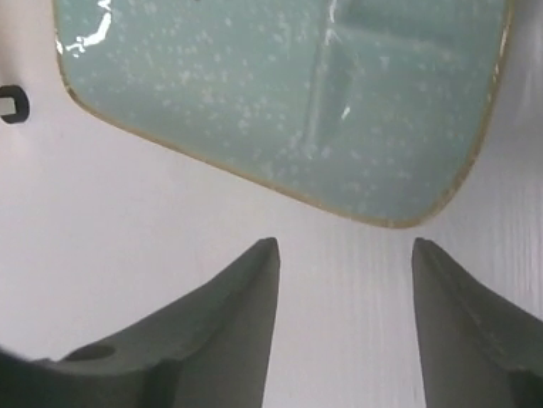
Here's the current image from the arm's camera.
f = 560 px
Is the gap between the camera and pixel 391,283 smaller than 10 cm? no
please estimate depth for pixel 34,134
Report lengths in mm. approx. 360 mm
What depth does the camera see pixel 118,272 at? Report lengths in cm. approx. 34.6 cm
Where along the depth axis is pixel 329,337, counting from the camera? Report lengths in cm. approx. 26.9 cm
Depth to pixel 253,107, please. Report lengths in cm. approx. 25.0 cm
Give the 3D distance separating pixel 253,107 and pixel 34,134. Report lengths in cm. approx. 17.5 cm
